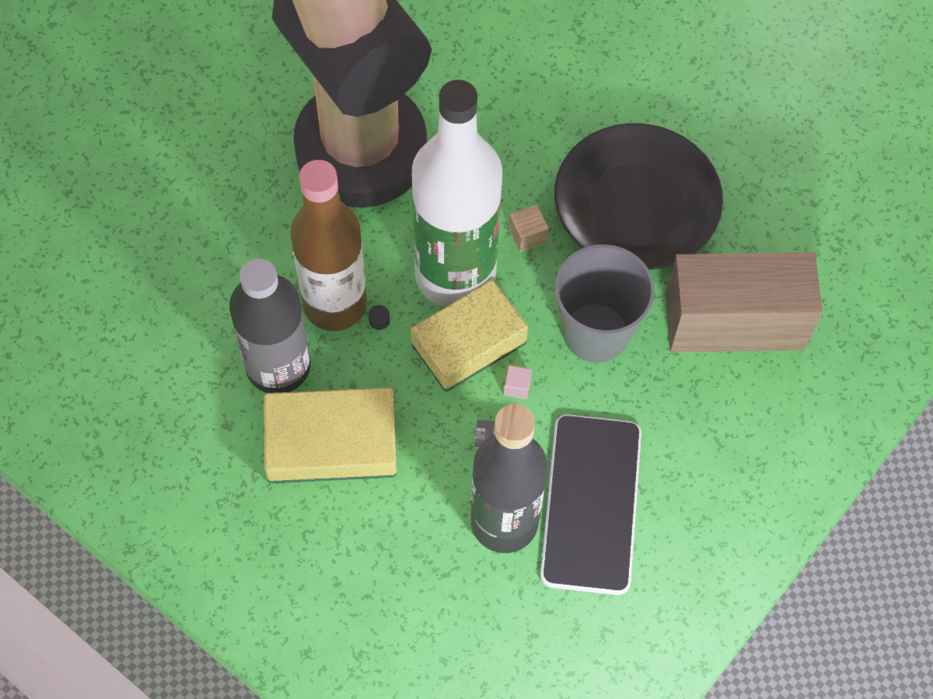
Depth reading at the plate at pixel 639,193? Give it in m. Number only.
1.60

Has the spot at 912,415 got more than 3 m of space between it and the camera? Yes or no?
No

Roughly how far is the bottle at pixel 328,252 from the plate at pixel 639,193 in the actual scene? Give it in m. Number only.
0.35

